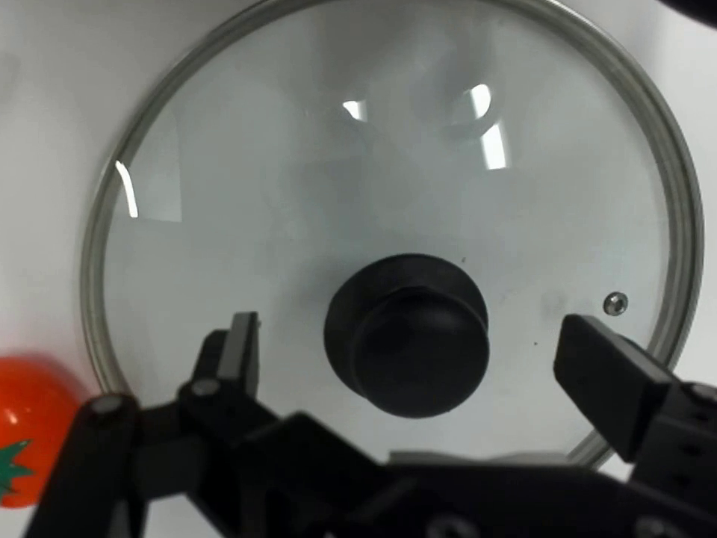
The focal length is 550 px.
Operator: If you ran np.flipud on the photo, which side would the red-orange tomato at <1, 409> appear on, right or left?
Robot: left
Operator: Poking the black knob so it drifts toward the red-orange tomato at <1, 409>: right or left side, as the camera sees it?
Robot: right
